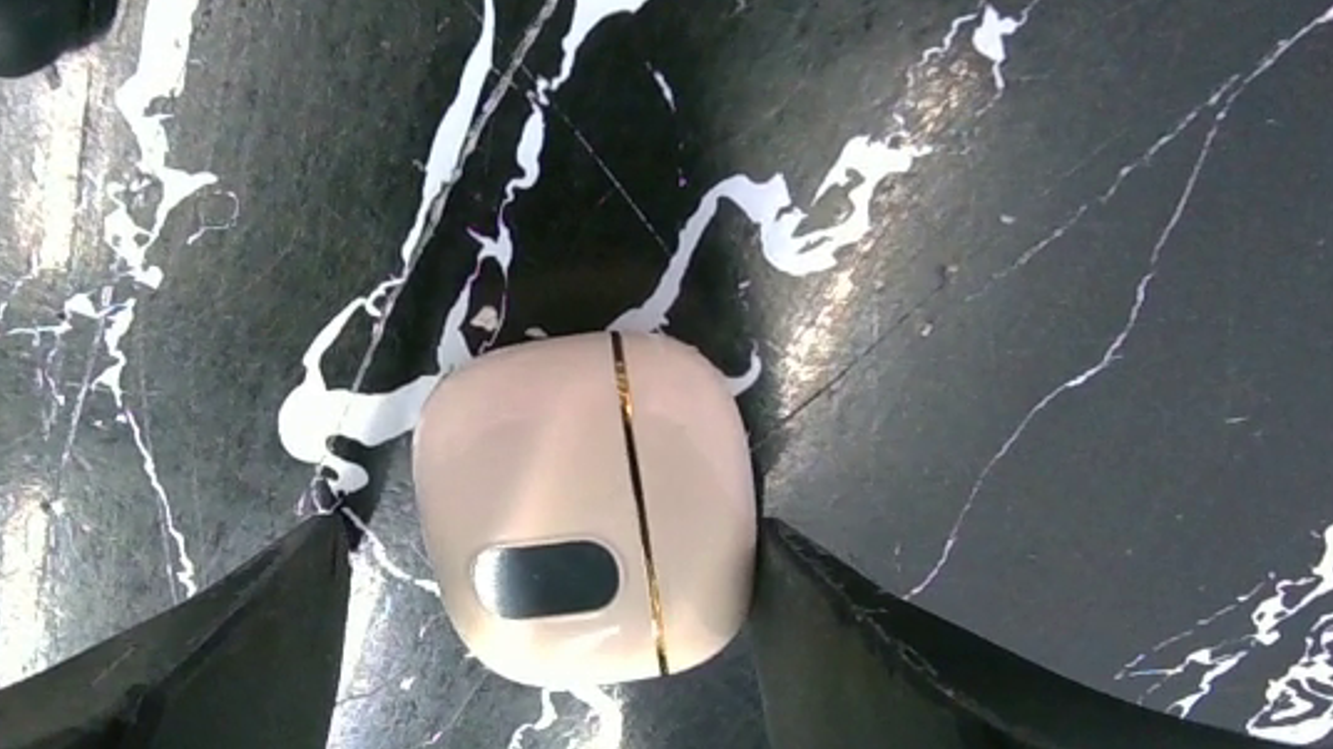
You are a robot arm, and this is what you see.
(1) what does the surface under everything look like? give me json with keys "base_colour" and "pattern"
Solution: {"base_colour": "black", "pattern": "white marble-like veins"}
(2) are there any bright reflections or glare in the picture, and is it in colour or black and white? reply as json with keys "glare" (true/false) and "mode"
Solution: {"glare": true, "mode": "colour"}
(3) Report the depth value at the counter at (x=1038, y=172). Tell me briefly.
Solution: Maybe 0.125 metres.
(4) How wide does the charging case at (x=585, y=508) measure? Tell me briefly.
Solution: Somewhere near 0.043 metres.
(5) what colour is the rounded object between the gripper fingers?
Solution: it's a pale pinkish beige.
